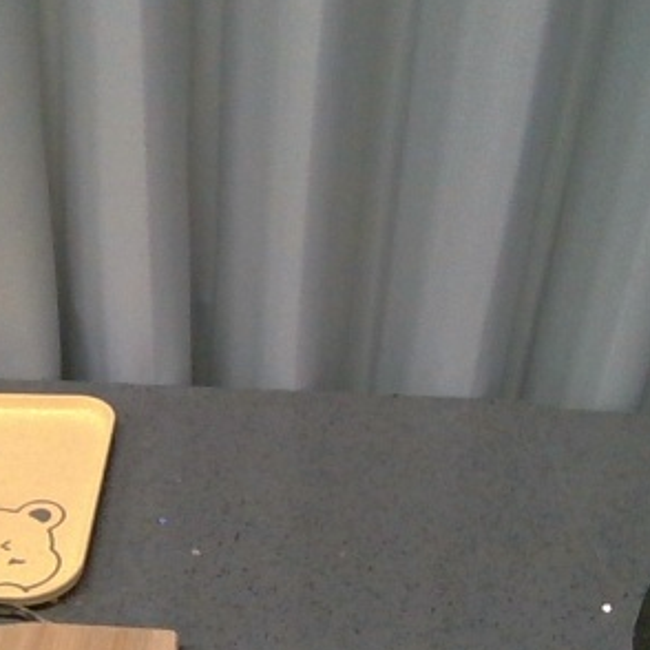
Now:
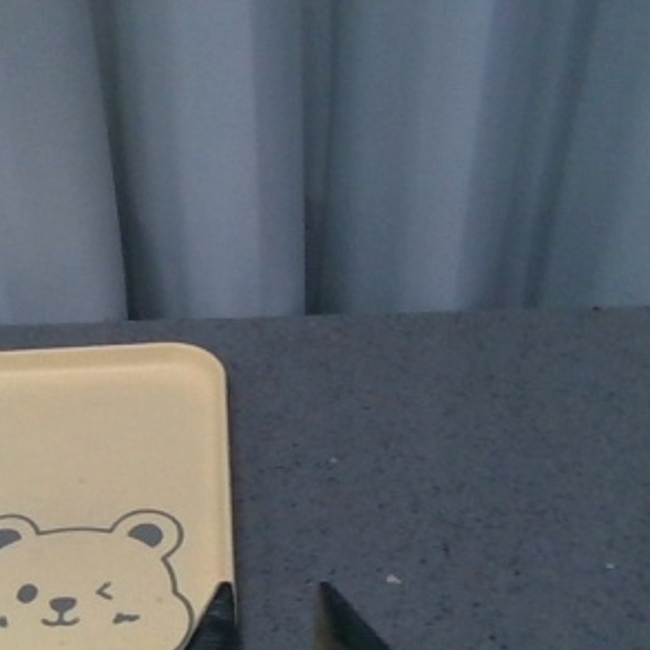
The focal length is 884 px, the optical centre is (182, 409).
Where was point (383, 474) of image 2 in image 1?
[210, 490]
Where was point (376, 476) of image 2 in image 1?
[205, 491]
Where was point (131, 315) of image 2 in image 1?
[63, 376]
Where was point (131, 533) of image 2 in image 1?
[30, 514]
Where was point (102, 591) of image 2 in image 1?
[4, 545]
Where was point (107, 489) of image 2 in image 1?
[20, 487]
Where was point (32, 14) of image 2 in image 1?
[1, 166]
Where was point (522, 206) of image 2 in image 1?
[346, 319]
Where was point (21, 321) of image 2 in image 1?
out of view
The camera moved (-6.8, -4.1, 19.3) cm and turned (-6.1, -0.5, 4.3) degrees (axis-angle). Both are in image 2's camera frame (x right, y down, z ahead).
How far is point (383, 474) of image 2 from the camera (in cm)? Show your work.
In image 1: (210, 490)
Lens distortion: small
Without the rotation = (210, 490) rotated by (6.1, 0.5, -4.3) degrees = (220, 393)
Disparity in x = 220 - 383 = -163 px
Pixels from centre = 220 - 182 = 38 px
Depth = (focal length * move right - pixels from centre * move ahead) / disparity = (884 * (-6.8) - 38 * 19.3) / (-163) = (-6011.2 - 733.4) / (-163) = -6744.6 / (-163) = 41.4 cm
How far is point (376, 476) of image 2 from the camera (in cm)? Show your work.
In image 1: (205, 491)
Lens distortion: small
Without the rotation = (205, 491) rotated by (6.1, 0.5, -4.3) degrees = (215, 395)
Disparity in x = 215 - 376 = -161 px
Pixels from centre = 215 - 182 = 33 px
Depth = (focal length * move right - pixels from centre * move ahead) / disparity = (884 * (-6.8) - 33 * 19.3) / (-161) = (-6011.2 - 636.9) / (-161) = -6648.1 / (-161) = 41.3 cm
